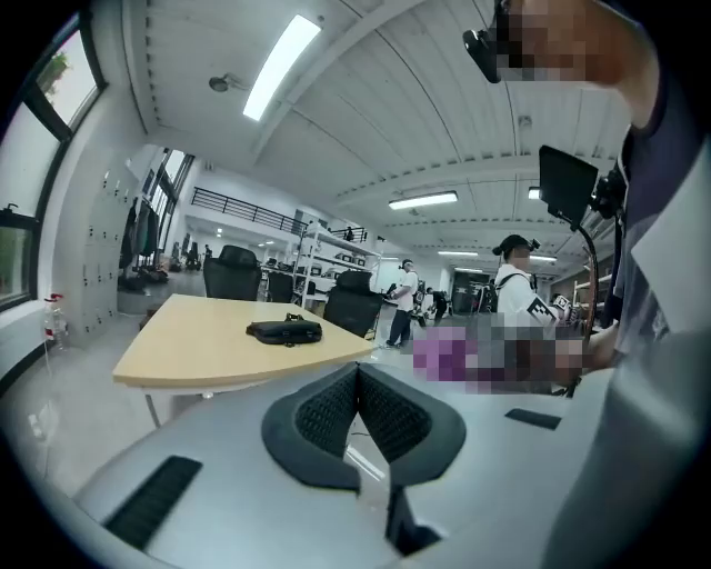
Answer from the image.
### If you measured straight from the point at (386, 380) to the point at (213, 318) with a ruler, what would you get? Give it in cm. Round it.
I'd say 101 cm.

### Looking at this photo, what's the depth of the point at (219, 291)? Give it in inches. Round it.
Roughly 45 in from the viewpoint.

